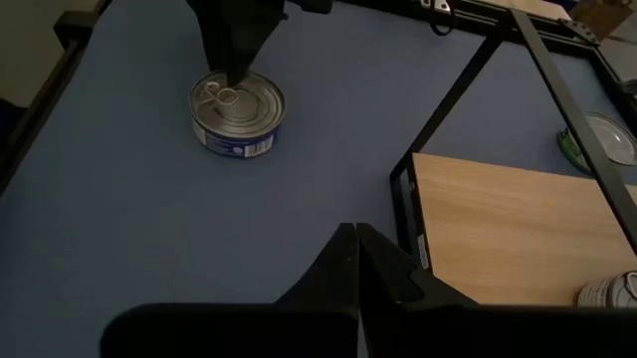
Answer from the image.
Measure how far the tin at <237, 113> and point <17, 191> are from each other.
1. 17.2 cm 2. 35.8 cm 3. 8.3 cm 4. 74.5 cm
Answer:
1. 17.2 cm
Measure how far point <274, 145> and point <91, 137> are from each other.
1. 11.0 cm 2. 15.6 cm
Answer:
2. 15.6 cm
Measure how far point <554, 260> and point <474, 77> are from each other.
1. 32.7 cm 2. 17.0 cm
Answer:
2. 17.0 cm
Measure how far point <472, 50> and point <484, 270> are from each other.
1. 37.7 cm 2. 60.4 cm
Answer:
1. 37.7 cm
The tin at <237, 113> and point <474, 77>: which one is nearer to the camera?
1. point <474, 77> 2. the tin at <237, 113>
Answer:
1. point <474, 77>
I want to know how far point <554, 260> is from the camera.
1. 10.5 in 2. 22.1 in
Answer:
1. 10.5 in
